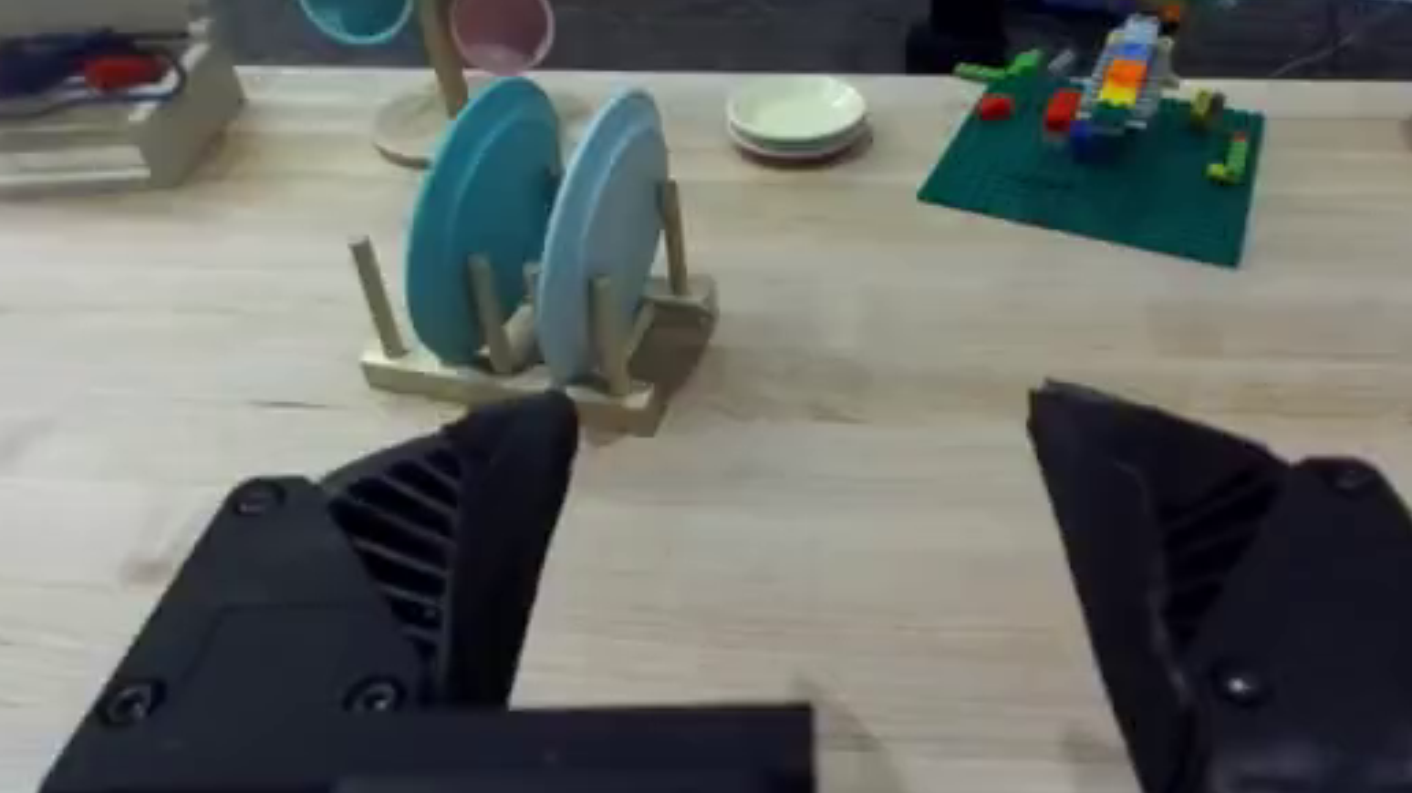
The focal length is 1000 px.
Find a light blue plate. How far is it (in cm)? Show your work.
Location: (485, 203)
Edges: (434, 351), (531, 84)
Apparent size = √((531 - 434)² + (351 - 84)²) = 284 px
Physical size ≈ 10.8 cm
Depth = focal length · physical size / apparent size = 1000 · 10.8 / 284 = 38.0 cm
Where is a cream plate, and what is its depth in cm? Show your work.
Location: (789, 113)
Edges: (729, 112), (863, 112)
Apparent size = 863 - 729 = 134 px
Physical size ≈ 7.6 cm
Depth = focal length · physical size / apparent size = 1000 · 7.6 / 134 = 56.7 cm
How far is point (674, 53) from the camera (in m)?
2.487
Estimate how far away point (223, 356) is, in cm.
43.8
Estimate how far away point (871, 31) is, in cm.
255.6
